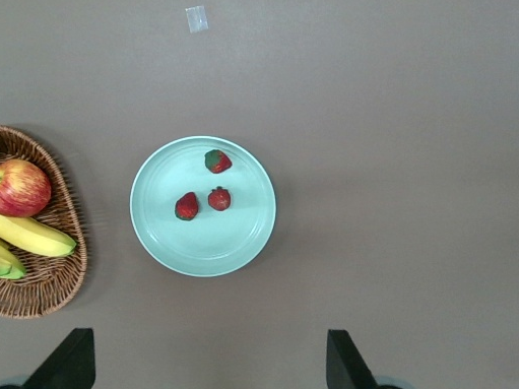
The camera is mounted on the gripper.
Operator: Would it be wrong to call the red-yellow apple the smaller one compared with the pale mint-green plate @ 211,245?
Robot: No.
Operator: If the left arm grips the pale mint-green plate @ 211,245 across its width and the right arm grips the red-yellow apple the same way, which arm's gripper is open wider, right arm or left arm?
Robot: Left arm.
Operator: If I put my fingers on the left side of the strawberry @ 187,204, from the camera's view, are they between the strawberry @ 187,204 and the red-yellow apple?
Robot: Yes.
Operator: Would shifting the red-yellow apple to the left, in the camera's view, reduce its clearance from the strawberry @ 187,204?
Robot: No.
